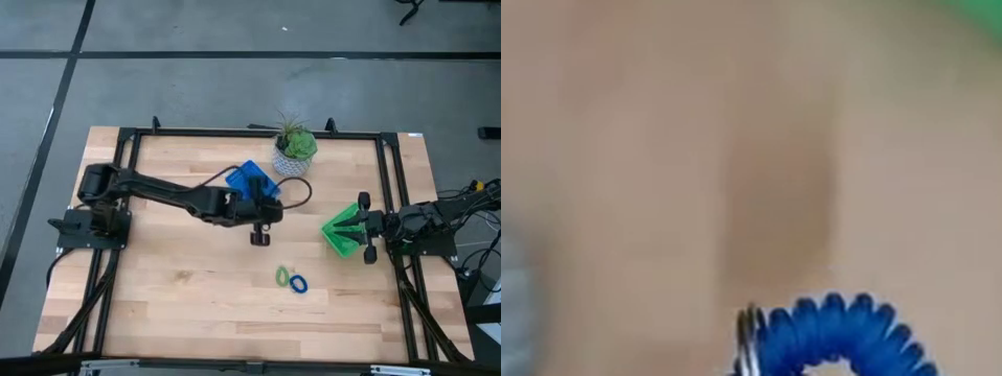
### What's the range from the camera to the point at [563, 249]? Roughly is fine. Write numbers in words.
Thirty-three centimetres.

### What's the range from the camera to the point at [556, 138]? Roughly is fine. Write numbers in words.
Thirty-seven centimetres.

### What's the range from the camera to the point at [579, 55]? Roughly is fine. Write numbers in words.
Thirty-eight centimetres.

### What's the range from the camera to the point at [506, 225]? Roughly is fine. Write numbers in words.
Thirty-five centimetres.

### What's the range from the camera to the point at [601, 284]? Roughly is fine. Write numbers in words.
Thirty-two centimetres.

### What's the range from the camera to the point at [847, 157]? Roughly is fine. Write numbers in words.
Thirty centimetres.

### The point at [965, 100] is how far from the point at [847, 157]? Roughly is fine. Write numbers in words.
Five centimetres.

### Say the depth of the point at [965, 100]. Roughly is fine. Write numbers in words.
Twenty-nine centimetres.

